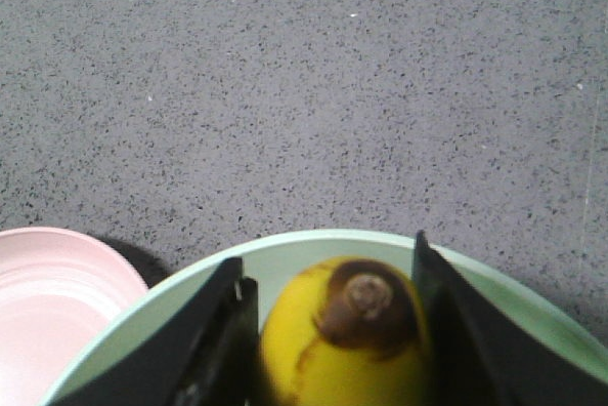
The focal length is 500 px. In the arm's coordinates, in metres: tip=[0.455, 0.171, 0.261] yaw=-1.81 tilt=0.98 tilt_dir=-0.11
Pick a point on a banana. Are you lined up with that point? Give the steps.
Banana: at (344, 342)
Where the gripper would land if lowered vertically: (397, 397)
Gap right in the picture ≈ 0.007 m (measured in the arm's xy plane; from this camera angle, the point appears left of the landing spot)
Gap up in the picture ≈ -0.019 m (measured in the arm's xy plane; from this camera angle, the point appears above the landing spot)
Picture right, in the arm's axes = (cos(yaw), sin(yaw)) = (cos(-1.81), sin(-1.81)) = (-0.237, -0.972)
Picture up, in the arm's axes = (-sin(yaw), cos(yaw)) = (0.972, -0.237)
Move = gap right × picture right + gap up × picture up = 0.007 × (-0.237, -0.972) + (-0.019) × (0.972, -0.237) = (-0.020, -0.002) m
Target = tip + move = (0.455, 0.171) + (-0.020, -0.002) = (0.435, 0.169) m
Distance to move = √((-0.020)² + (-0.002)²) = 0.02010 m
Lined up (within 0.02 m)? 0.02010 ≥ 0.02, so no
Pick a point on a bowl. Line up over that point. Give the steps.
Bowl: at (274, 258)
Where the gripper would land if lowered vertically: (397, 397)
Gap right in the picture ≈ -0.029 m
Gap up in the picture ≈ 0.030 m
Picture right, in the arm's axes = (cos(yaw), sin(yaw)) = (cos(-1.81), sin(-1.81)) = (-0.237, -0.972)
Picture up, in the arm's axes = (-sin(yaw), cos(yaw)) = (0.972, -0.237)
Move = gap right × picture right + gap up × picture up = -0.029 × (-0.237, -0.972) + 0.030 × (0.972, -0.237) = (0.036, 0.021) m
Target = tip + move = (0.455, 0.171) + (0.036, 0.021) = (0.491, 0.192) m
Distance to move = √(0.036² + 0.021²) = 0.042 m
Lined up before moving (within 0.02 m)? 0.042 ≥ 0.02, so no
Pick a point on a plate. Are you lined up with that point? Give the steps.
Plate: at (64, 284)
Where the gripper would land if lowered vertically: (397, 397)
Gap right in the picture ≈ -0.173 m
Gap up in the picture ≈ 0.062 m
Picture right, in the arm's axes = (cos(yaw), sin(yaw)) = (cos(-1.81), sin(-1.81)) = (-0.237, -0.972)
Picture up, in the arm's axes = (-sin(yaw), cos(yaw)) = (0.972, -0.237)
Move = gap right × picture right + gap up × picture up = -0.173 × (-0.237, -0.972) + 0.062 × (0.972, -0.237) = (0.101, 0.153) m
Target = tip + move = (0.455, 0.171) + (0.101, 0.153) = (0.556, 0.324) m
Distance to move = √(0.101² + 0.153²) = 0.183 m
Lined up (within 0.02 m)? 0.183 ≥ 0.02, so no
